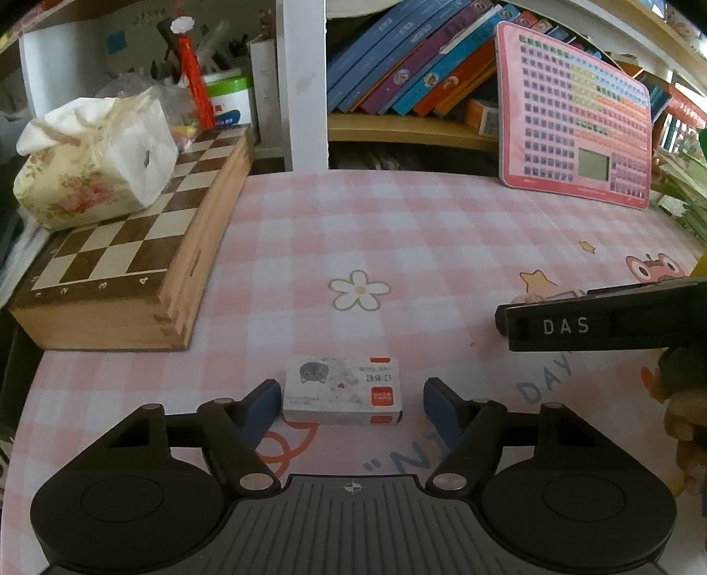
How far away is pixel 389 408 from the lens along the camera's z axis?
0.14 meters

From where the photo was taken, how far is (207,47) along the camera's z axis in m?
0.29

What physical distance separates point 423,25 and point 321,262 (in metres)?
0.33

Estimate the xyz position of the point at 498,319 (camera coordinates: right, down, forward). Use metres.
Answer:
(0.090, 0.009, 0.192)

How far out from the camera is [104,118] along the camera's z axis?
158 millimetres

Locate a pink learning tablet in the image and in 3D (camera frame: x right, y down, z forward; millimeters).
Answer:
(579, 120), at (294, -241, 303)

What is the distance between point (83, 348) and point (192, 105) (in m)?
0.27

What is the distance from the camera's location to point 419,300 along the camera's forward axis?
0.691 feet

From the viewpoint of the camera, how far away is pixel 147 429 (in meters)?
0.08

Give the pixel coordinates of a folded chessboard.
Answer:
(133, 248)

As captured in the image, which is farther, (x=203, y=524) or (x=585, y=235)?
(x=585, y=235)

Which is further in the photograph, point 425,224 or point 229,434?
point 425,224

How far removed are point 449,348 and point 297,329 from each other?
0.09 m

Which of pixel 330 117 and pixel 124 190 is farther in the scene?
pixel 330 117

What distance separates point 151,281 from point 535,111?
0.42 m

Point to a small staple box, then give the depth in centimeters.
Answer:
(343, 390), 15.1 centimeters

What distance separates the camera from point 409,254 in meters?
0.24

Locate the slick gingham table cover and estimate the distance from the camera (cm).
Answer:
(398, 230), 26.4 cm

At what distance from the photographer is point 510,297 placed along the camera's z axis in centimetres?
21.6

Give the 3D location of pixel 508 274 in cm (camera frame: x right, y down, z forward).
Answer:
(11.9, -2.3, 23.2)

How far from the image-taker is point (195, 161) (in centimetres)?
25.3
